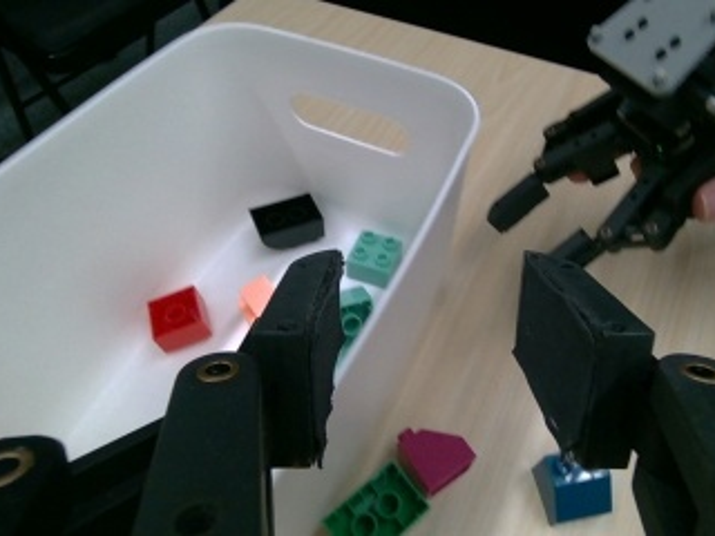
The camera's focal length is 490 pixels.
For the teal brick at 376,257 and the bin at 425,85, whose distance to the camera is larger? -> The teal brick, it's more distant.
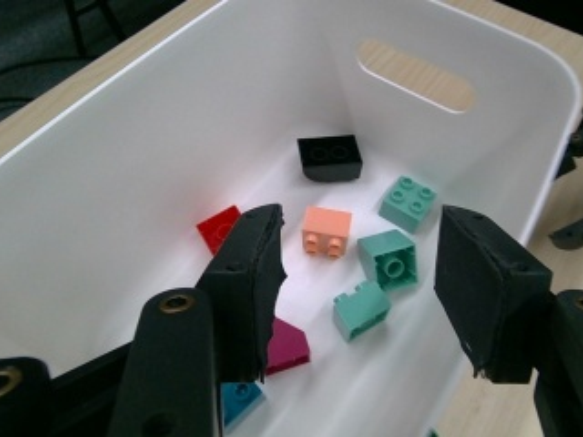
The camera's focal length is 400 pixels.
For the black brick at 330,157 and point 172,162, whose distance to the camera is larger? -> The black brick at 330,157, it's more distant.
